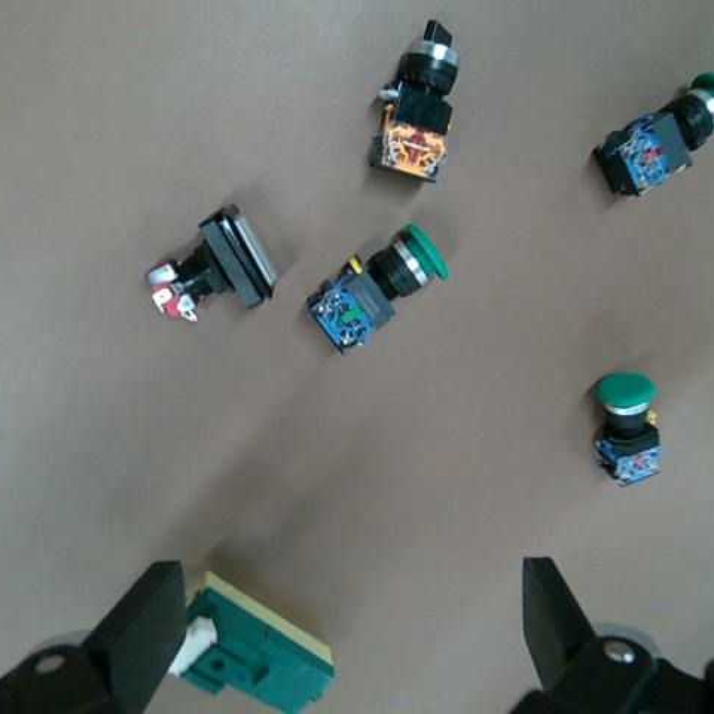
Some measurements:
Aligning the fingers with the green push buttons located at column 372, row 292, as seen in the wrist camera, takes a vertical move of 7.8 centimeters up.
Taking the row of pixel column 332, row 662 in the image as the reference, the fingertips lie above it.
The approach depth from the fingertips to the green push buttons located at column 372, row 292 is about 16.7 centimeters.
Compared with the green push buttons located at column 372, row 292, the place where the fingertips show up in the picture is lower.
